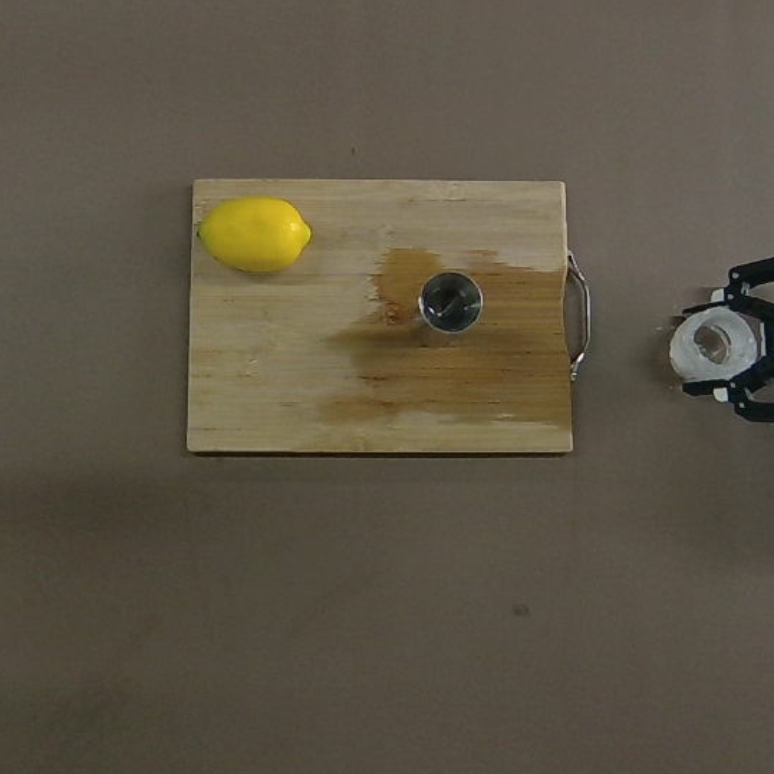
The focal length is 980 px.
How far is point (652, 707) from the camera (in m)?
0.85
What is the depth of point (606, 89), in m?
0.92
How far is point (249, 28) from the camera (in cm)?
92.4
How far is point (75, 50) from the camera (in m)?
0.92
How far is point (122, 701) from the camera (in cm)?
83.8
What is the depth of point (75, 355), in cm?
88.3
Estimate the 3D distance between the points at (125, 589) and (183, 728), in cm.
12.6
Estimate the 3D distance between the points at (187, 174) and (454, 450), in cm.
34.6
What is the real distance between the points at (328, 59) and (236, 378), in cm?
31.4
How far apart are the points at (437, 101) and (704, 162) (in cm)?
25.1
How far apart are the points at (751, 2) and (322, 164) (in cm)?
43.6
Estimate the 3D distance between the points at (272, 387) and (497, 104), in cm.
33.8
